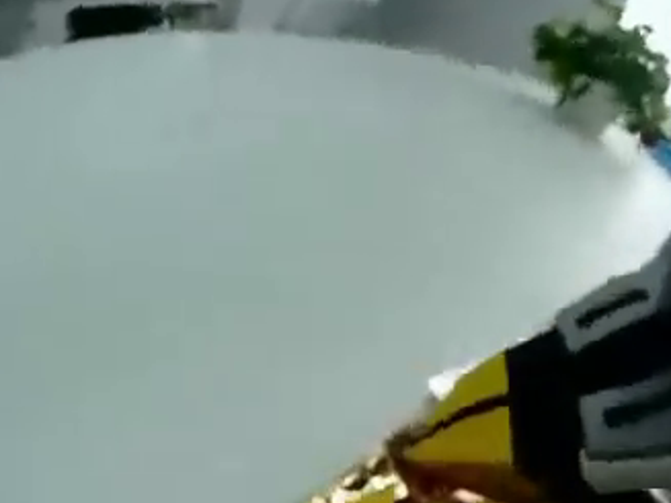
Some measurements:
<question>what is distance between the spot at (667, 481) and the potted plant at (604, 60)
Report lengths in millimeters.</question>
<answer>951 millimeters</answer>
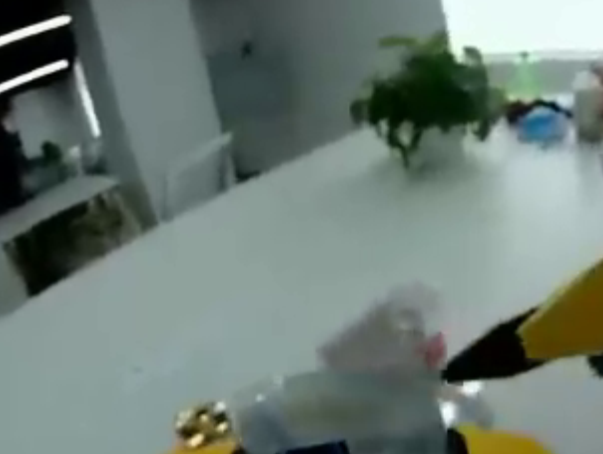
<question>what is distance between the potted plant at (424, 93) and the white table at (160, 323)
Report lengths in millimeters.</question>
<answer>741 millimeters</answer>
